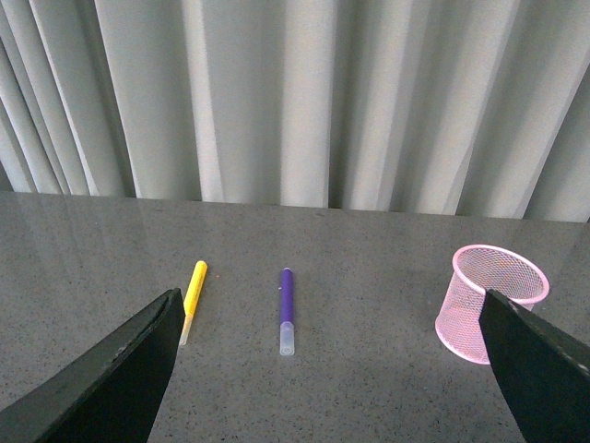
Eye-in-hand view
Which way, and how far, should the hand shift sideways to be centered on the pink cup at [463, 316]?
(A) right 16.5 centimeters
(B) left 16.5 centimeters
(A)

Which way should you move, and how far in each direction, so you point directly at the purple pen at [286, 309]?
(A) left 1.9 centimeters / up 23.3 centimeters
(B) left 1.9 centimeters / down 23.3 centimeters
(B)

if the hand moves 10 centimeters straight ahead, does it still fall short of the purple pen at [286, 309]
(A) Yes
(B) No
(A)

